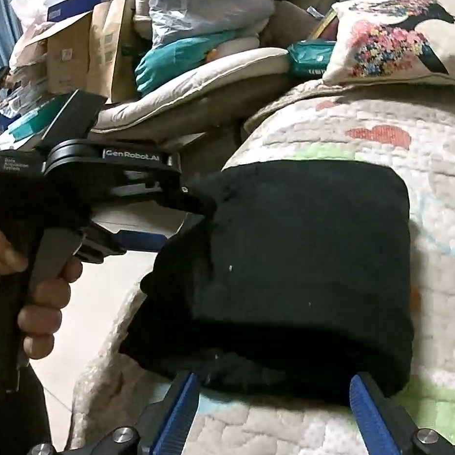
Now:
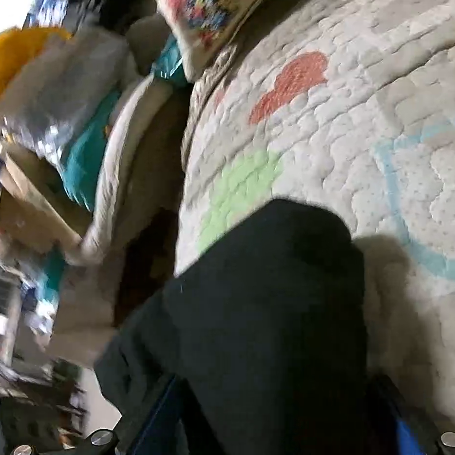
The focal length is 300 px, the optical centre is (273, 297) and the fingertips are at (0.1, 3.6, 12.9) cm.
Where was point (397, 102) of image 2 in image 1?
[437, 182]
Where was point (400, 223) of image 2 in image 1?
[420, 220]
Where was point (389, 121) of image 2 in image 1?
[430, 186]
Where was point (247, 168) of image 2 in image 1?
[336, 153]
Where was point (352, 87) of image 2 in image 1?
[419, 162]
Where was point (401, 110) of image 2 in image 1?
[437, 186]
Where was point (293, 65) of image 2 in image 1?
[389, 128]
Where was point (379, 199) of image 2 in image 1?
[413, 208]
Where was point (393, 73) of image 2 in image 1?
[442, 171]
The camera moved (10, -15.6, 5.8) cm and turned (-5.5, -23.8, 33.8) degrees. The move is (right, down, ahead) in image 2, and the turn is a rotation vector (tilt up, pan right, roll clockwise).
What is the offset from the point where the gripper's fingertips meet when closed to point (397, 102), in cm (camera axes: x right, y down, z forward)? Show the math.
In image 1: (437, 182)
Lens distortion: too large to triangulate
Depth ≈ 13.2 cm
Right of the camera ≈ 6.9 cm
Down from the camera ≈ -10.9 cm
Offset = (right, down, depth) - fingertips = (6.9, -10.9, 13.2) - (0.1, 3.6, 12.9) = (6.8, -14.5, 0.3) cm
Between the fingers? no
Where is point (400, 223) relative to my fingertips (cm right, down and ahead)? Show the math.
In image 1: (420, 220)
Lens distortion: too large to triangulate
Depth ≈ 12.3 cm
Right of the camera ≈ 5.7 cm
Down from the camera ≈ -3.3 cm
Offset = (right, down, depth) - fingertips = (5.7, -3.3, 12.3) - (0.1, 3.6, 12.9) = (5.6, -6.9, -0.6) cm
Between the fingers? no
